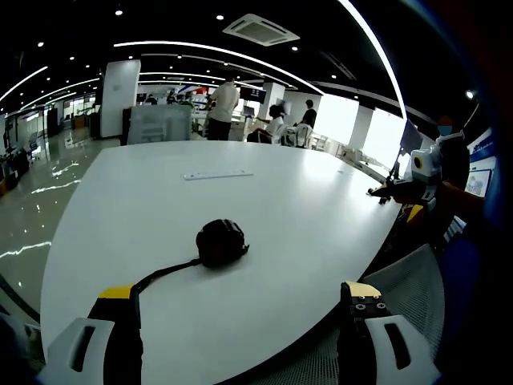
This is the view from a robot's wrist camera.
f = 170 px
Prompt: In the real world, how wide is the tape measure in centimetres? Leave out the unit.
Response: 9.0

Prompt: what is distance of the tape measure to the camera
Use centimetres. Leave out the unit.
Response: 29.2

